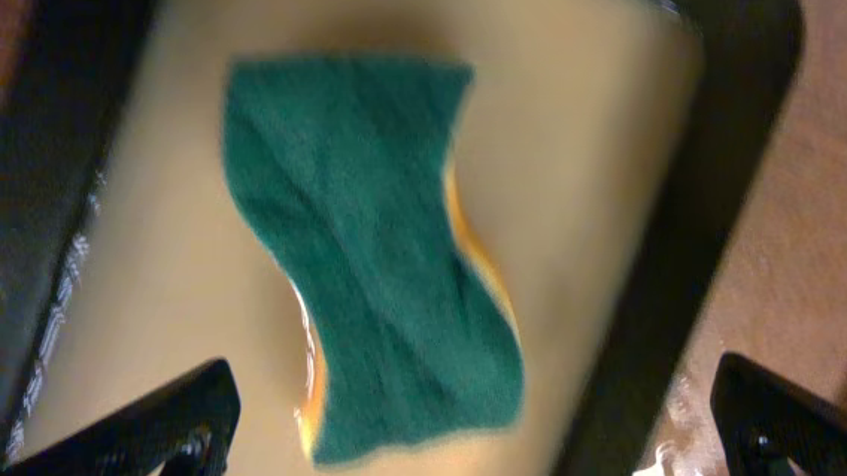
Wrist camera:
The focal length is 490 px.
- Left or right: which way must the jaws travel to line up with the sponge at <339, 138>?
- Left.
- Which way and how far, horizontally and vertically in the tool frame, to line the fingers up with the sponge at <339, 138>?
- Left: 4.0 centimetres, up: 2.9 centimetres.
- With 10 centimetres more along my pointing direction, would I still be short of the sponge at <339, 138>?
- No.
